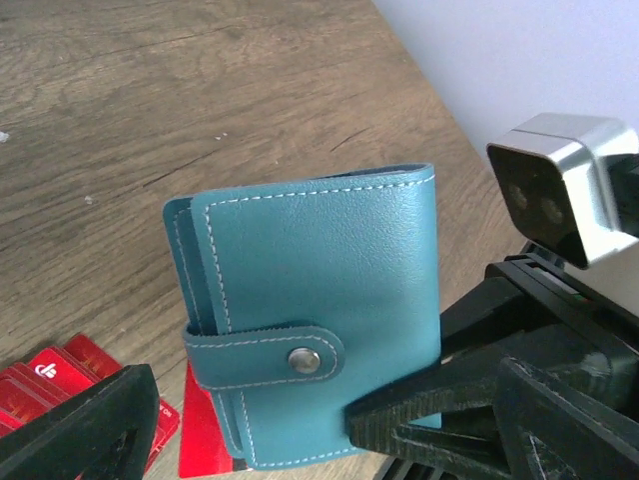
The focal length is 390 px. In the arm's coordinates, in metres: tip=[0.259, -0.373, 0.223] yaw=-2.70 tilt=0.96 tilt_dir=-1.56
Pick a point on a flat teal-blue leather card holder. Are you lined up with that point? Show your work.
Flat teal-blue leather card holder: pixel (319, 281)
Where the gripper would land, going straight down: (269, 391)
Offset right in the picture ≈ 0.003 m
Offset up in the picture ≈ 0.030 m
Picture right, in the arm's axes = (cos(yaw), sin(yaw)) = (cos(-2.70), sin(-2.70)) = (-0.904, -0.427)
Picture up, in the arm's axes = (-sin(yaw), cos(yaw)) = (0.427, -0.904)
Move = offset right × picture right + offset up × picture up = 0.003 × (-0.904, -0.427) + 0.030 × (0.427, -0.904) = (0.010, -0.028) m
Goal = tip + move = (0.259, -0.373) + (0.010, -0.028) = (0.269, -0.401) m
Distance to move = √(0.010² + (-0.028)²) = 0.030 m
Lined up (within 0.02 m)? 0.030 ≥ 0.02, so no
